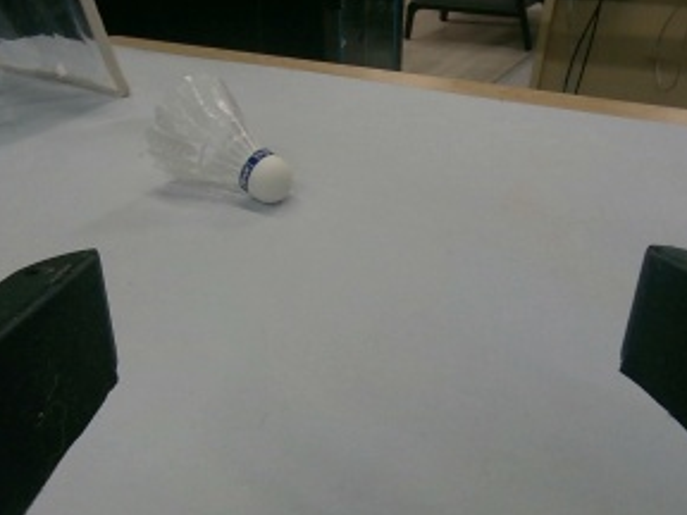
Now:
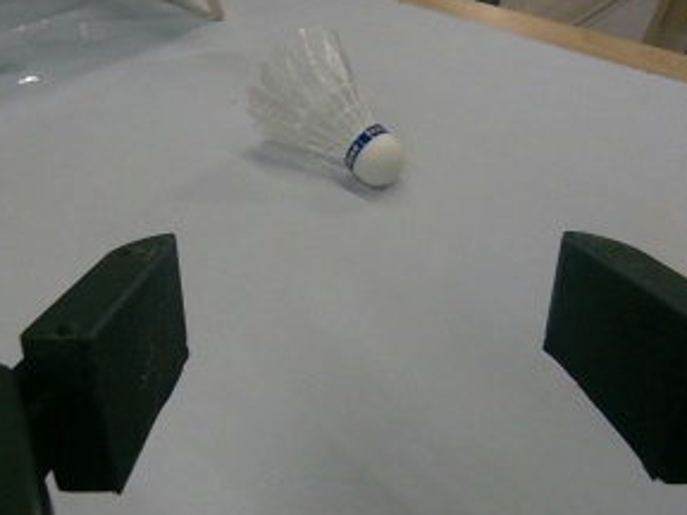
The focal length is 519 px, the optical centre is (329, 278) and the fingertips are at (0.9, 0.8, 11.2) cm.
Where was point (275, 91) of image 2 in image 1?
[170, 130]
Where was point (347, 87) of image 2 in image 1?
[234, 120]
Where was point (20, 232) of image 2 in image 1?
out of view
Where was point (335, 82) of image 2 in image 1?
[222, 117]
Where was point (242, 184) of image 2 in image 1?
[148, 215]
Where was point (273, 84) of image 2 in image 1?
[167, 124]
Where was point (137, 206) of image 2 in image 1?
[47, 243]
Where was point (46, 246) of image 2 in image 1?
out of view
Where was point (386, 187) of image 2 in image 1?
[280, 203]
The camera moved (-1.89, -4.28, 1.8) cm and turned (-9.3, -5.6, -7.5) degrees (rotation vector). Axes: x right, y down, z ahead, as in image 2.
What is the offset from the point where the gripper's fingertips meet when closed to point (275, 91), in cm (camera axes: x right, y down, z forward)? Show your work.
In image 1: (170, 130)
Lens distortion: small
With the camera's turn undone = (170, 130) rotated by (9.3, 5.6, 7.5) degrees = (243, 21)
Disparity in y = 21 - 91 = -70 px
Pixels from centre = 21 - 278 = -257 px
Depth = (focal length · move down - pixels from centre · move ahead) / disparity = (519 · (-4.28) - (-257) · 1.8) / (-70) = (-2221.32 - (-462.6)) / (-70) = -1758.72 / (-70) = 25.1 cm
Right of the camera = (x - centre x) · depth / focal length = (275 - 329) · 25.1 / 519 = -2.6 cm
Down from the camera = (y - centre y) · depth / focal length = (91 - 278) · 25.1 / 519 = -9.0 cm
From the fingertips = (right, down, depth) - fingertips = (-2.6, -9.0, 25.1) - (0.9, 0.8, 11.2) = (-3.5, -9.8, 13.9) cm
If I closed now, would that point be between the fingertips? no
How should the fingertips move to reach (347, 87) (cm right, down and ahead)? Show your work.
In image 1: (234, 120)
Lens distortion: small
With the camera's turn undone = (234, 120) rotated by (9.3, 5.6, 7.5) degrees = (309, 16)
Disparity in y = 16 - 87 = -71 px
Pixels from centre = 16 - 278 = -262 px
Depth = (focal length · move down - pixels from centre · move ahead) / disparity = (519 · (-4.28) - (-262) · 1.8) / (-71) = (-2221.32 - (-471.6)) / (-71) = -1749.72 / (-71) = 24.6 cm
Right of the camera = (x - centre x) · depth / focal length = (347 - 329) · 24.6 / 519 = 0.9 cm
Down from the camera = (y - centre y) · depth / focal length = (87 - 278) · 24.6 / 519 = -9.1 cm
From the fingertips = (right, down, depth) - fingertips = (0.9, -9.1, 24.6) - (0.9, 0.8, 11.2) = (0.0, -9.9, 13.4) cm
If I closed now, would that point be between the fingertips? no
